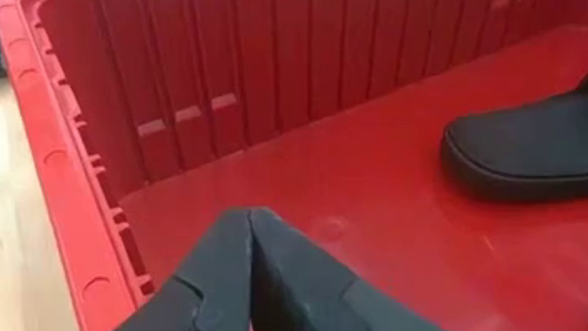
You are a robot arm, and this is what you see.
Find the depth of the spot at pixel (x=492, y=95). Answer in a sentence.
The estimated depth of the spot at pixel (x=492, y=95) from the camera is 53.7 cm.
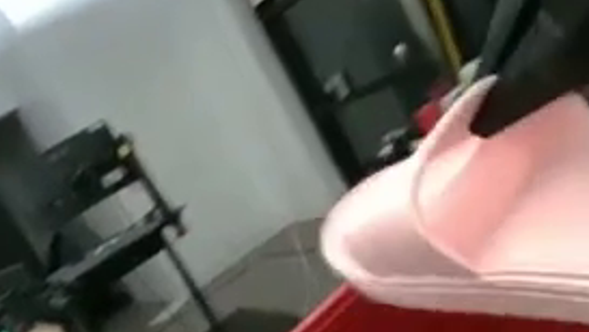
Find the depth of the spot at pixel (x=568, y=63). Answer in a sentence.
The estimated depth of the spot at pixel (x=568, y=63) from the camera is 26.3 cm.
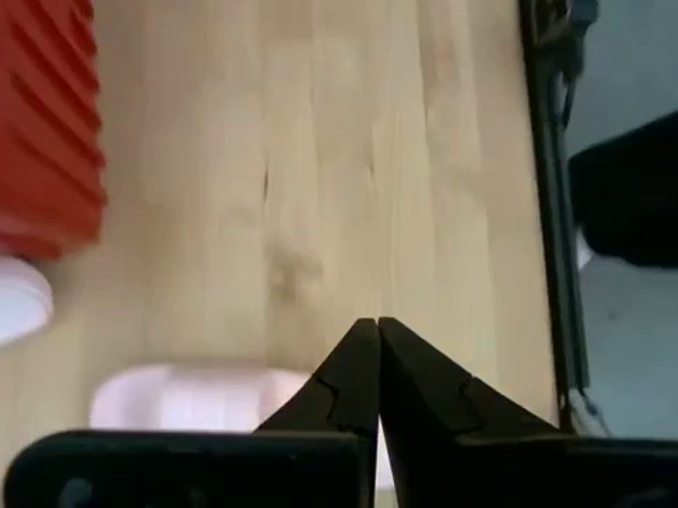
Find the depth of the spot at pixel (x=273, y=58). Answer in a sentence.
The estimated depth of the spot at pixel (x=273, y=58) from the camera is 38.4 cm.
